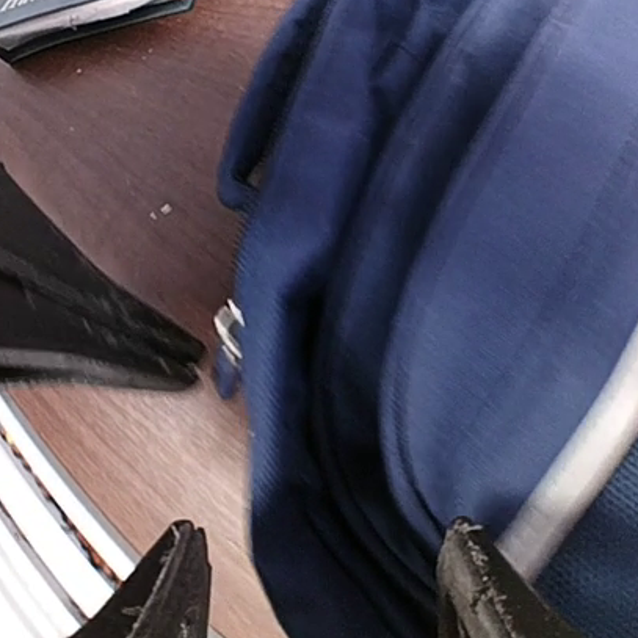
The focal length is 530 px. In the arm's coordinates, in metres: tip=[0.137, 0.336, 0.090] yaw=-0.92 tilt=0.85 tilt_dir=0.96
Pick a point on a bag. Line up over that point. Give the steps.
Bag: pixel (514, 162)
Where the gripper would land: (362, 528)
Error right in the picture: about 0.045 m
Error up in the picture: about 0.081 m
Picture right, in the arm's axes = (cos(yaw), sin(yaw)) = (cos(-0.92), sin(-0.92)) = (0.606, -0.796)
Picture up, in the arm's axes = (-sin(yaw), cos(yaw)) = (0.796, 0.606)
Move = error right * picture right + error up * picture up = 0.045 * (0.606, -0.796) + 0.081 * (0.796, 0.606) = (0.092, 0.013) m
Goal = tip + move = (0.137, 0.336) + (0.092, 0.013) = (0.229, 0.349) m
Length of the move = sqrt(0.092^2 + 0.013^2) = 0.093 m
Already lined up (within 0.02 m)? 0.093 >= 0.02, so no
